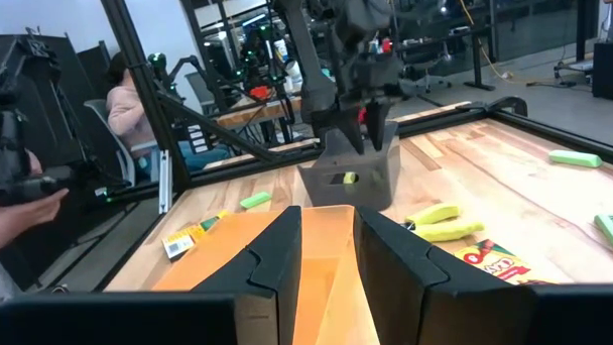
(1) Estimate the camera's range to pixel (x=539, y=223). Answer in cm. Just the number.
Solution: 37.1
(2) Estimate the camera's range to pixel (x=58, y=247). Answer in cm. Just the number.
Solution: 261.0
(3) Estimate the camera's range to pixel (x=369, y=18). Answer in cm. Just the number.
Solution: 42.0
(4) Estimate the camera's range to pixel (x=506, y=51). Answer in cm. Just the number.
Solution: 461.6
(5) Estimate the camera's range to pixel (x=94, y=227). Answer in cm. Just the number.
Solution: 297.9
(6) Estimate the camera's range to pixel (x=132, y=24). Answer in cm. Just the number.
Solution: 68.0
